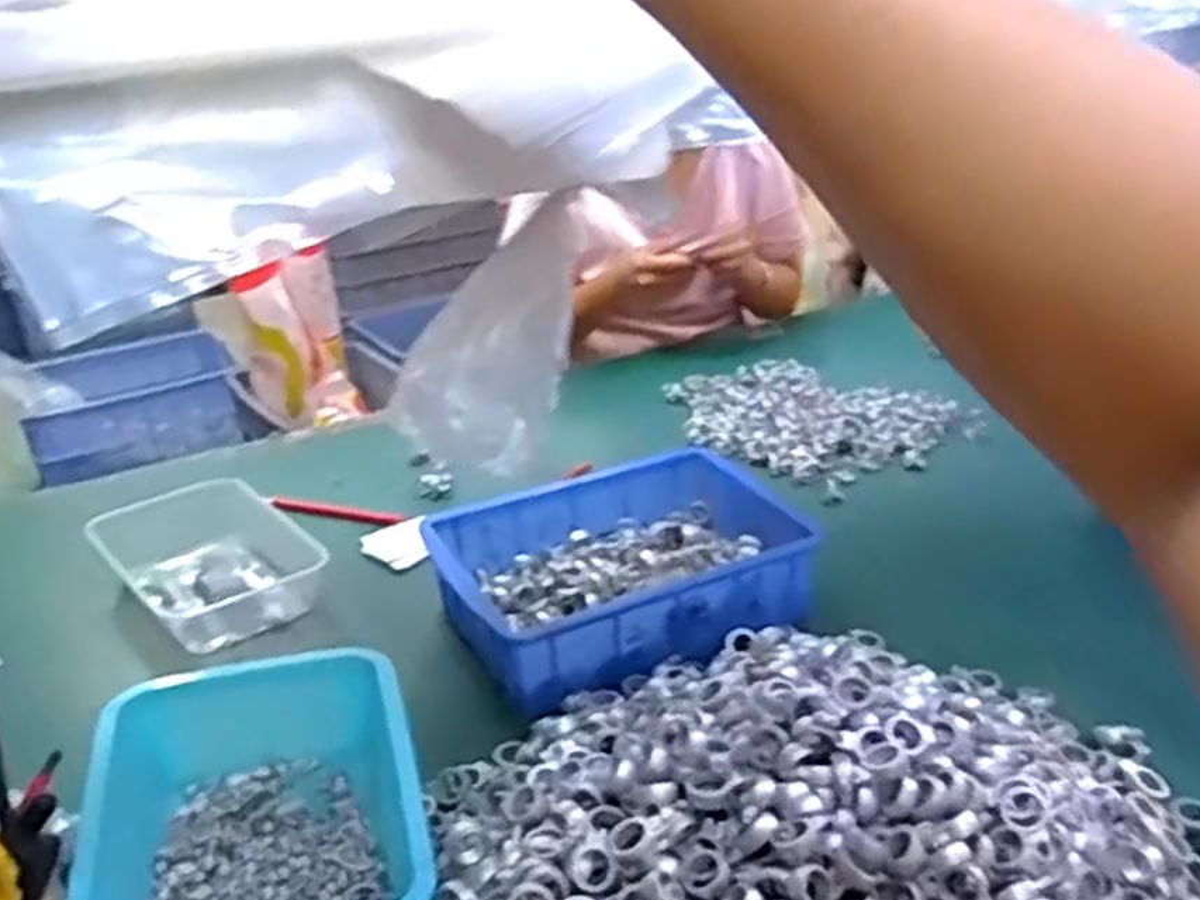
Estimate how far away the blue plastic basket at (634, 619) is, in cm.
91.0
